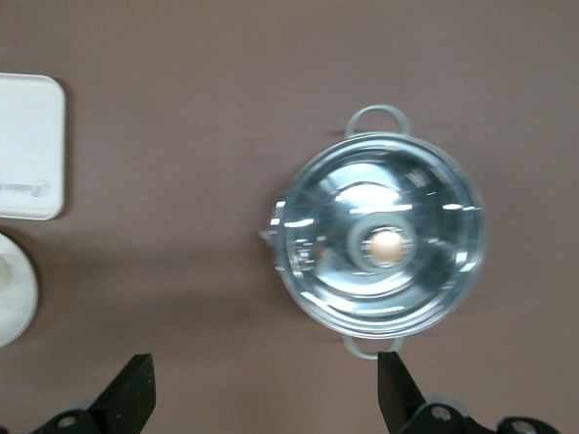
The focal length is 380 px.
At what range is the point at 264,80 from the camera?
1.852ft

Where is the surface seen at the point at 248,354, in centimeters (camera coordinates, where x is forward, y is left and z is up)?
(60.1, 6.5, -21.9)

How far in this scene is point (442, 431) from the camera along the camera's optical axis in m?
0.096

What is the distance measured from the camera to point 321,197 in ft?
1.810

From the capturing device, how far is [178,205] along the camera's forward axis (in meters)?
0.588

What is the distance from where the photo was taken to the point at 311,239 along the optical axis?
53.6cm

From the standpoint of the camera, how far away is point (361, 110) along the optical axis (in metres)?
0.558

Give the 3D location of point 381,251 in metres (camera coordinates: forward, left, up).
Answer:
(0.402, -0.098, -0.037)

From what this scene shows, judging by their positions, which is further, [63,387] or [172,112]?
[63,387]

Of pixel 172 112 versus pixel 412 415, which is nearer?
pixel 412 415

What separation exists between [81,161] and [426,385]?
64.5 cm

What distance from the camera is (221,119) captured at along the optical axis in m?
0.573

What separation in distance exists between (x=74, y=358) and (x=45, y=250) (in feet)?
0.602

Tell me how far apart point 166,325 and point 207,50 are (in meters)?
0.431

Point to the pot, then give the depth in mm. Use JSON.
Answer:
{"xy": [383, 244], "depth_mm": 402}

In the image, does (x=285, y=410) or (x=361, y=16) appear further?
(x=285, y=410)

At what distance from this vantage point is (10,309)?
59.9cm

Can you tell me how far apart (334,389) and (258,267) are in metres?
0.230
